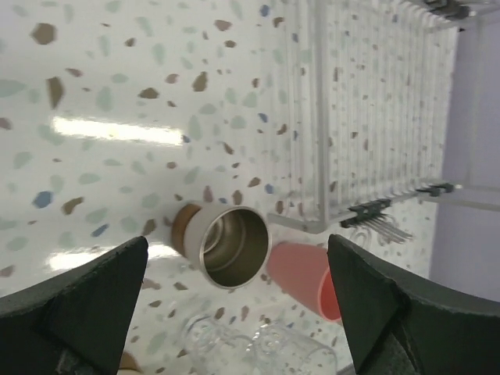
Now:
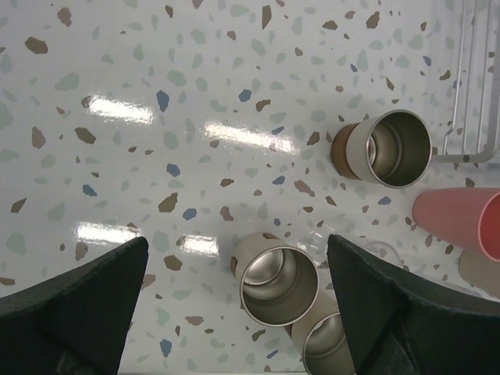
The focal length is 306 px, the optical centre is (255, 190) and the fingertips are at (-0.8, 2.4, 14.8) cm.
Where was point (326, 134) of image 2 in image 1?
[164, 219]
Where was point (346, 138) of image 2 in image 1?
[184, 227]
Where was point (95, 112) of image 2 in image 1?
out of view
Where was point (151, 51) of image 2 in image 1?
out of view
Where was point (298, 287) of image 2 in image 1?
out of view
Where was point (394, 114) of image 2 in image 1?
[238, 210]
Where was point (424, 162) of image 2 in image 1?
[262, 259]
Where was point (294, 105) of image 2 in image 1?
[117, 196]
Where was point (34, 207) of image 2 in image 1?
out of view
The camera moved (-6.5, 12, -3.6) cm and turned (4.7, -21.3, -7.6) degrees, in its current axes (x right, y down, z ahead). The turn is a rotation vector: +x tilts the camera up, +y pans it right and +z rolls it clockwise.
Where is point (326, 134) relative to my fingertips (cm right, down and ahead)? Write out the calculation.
In image 1: (164, 219)
Lens distortion: small
With the camera's turn undone = (164, 219) rotated by (-4.7, 21.3, 7.6) degrees = (275, 239)
Disparity in y = 239 - 134 = 105 px
Pixels from centre = 239 - 190 = 49 px
Depth = (focal length * move down - pixels from centre * move ahead) / disparity = (306 * 12 - 49 * (-3.6)) / 105 = (3672 - (-176.4)) / 105 = 3848.4 / 105 = 36.7 cm
Right of the camera ≈ 8.7 cm
Down from the camera ≈ -6.7 cm
Offset = (right, down, depth) - fingertips = (8.7, -6.7, 36.7) - (-0.8, 2.4, 14.8) = (9.5, -9.1, 21.9) cm
Between the fingers? no
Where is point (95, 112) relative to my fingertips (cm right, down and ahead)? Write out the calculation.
In image 1: out of view, so can't triangulate
Depth ≈ 30.5 cm
Right of the camera ≈ -16.1 cm
Down from the camera ≈ -7.9 cm
Offset = (right, down, depth) - fingertips = (-16.1, -7.9, 30.5) - (-0.8, 2.4, 14.8) = (-15.3, -10.3, 15.7) cm
Between the fingers? no
